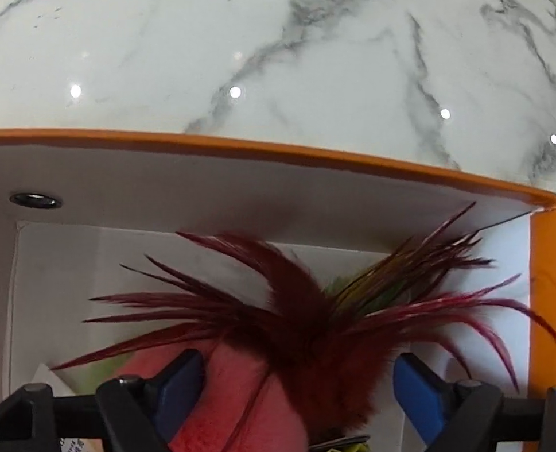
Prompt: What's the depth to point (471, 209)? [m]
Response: 0.128 m

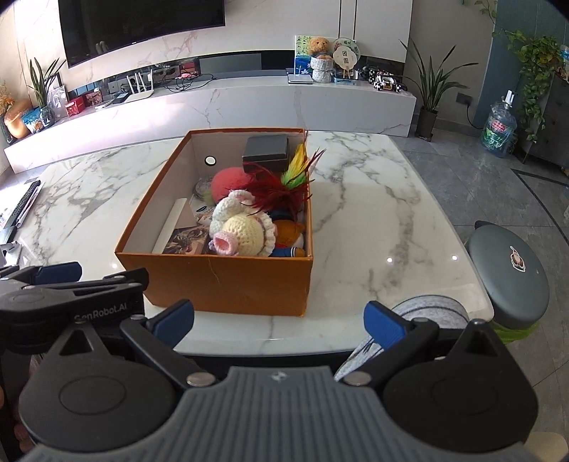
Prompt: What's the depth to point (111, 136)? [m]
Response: 1.495 m

